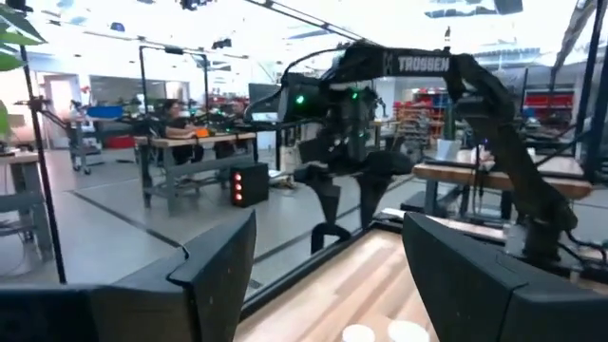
Q1. Estimate the distance between the camera and point 397,120.
A. 28.1 feet
B. 90.6 feet
C. 15.6 feet
D. 50.4 feet
A1. C. 15.6 feet

Q2. Give me the depth of point 64,142.
A. 15.7 feet
B. 10.2 feet
C. 6.6 feet
A2. A. 15.7 feet

Q3. From the camera's point of view, is point 426,219 or point 203,272 farther away?
A. point 426,219
B. point 203,272
A3. A. point 426,219

